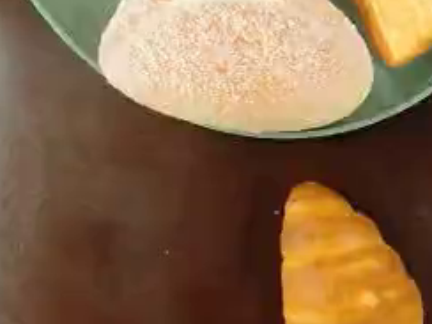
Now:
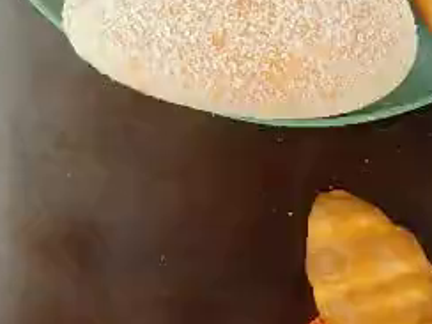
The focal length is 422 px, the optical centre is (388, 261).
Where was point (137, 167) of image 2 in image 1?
[148, 175]
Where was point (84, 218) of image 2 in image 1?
[102, 219]
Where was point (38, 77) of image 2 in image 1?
[69, 104]
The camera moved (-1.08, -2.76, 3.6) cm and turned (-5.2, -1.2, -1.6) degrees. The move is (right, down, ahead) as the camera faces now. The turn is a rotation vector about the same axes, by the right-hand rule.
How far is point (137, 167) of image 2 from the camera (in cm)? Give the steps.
In image 1: (148, 175)
Lens distortion: small
Without the rotation = (148, 175) rotated by (5.2, 1.2, 1.6) degrees = (157, 129)
Disparity in y = 129 - 167 = -38 px
Pixels from centre = 129 - 261 = -132 px
Depth = (focal length × move down - pixels from centre × move ahead) / disparity = (422 × (-2.76) - (-132) × 3.6) / (-38) = (-1164.72 - (-475.2)) / (-38) = -689.52 / (-38) = 18.1 cm
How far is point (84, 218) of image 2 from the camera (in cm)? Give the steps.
In image 1: (102, 219)
Lens distortion: small
Without the rotation = (102, 219) rotated by (5.2, 1.2, 1.6) degrees = (113, 173)
Disparity in y = 173 - 218 = -45 px
Pixels from centre = 173 - 261 = -88 px
Depth = (focal length × move down - pixels from centre × move ahead) / disparity = (422 × (-2.76) - (-88) × 3.6) / (-45) = (-1164.72 - (-316.8)) / (-45) = -847.92 / (-45) = 18.8 cm
